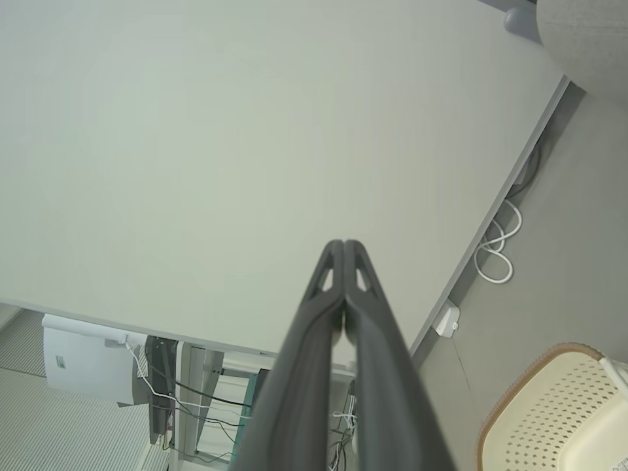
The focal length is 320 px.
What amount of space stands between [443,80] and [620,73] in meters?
0.39

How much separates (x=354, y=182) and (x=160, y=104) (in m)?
0.41

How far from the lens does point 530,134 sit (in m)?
0.62

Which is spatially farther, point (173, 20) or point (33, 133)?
point (33, 133)

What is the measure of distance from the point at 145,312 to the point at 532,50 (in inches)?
42.87

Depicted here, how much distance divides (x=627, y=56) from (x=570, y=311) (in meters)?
0.48

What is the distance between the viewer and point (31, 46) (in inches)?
23.06

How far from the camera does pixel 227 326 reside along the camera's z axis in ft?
3.03

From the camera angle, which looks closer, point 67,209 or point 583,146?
point 583,146

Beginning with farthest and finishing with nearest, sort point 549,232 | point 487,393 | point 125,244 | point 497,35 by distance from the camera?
1. point 125,244
2. point 487,393
3. point 549,232
4. point 497,35

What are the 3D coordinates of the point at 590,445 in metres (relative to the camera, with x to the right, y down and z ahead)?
(0.418, 0.321, 0.428)

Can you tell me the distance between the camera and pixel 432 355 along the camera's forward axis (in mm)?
956

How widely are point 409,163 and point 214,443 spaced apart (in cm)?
191.7

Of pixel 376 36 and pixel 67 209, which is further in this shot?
pixel 67 209

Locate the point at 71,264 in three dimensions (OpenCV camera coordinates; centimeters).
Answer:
(-59.9, 7.2, 83.6)

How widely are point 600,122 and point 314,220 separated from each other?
60.8 cm

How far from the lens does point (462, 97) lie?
594mm

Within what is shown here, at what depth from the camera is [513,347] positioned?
64.2 cm

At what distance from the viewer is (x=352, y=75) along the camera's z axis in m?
0.59

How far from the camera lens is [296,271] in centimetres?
82.0

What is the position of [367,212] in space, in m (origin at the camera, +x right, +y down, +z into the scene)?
(0.123, -0.054, 0.727)

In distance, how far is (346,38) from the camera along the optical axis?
1.835ft

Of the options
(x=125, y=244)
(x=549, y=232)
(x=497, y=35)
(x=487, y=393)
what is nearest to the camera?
(x=497, y=35)
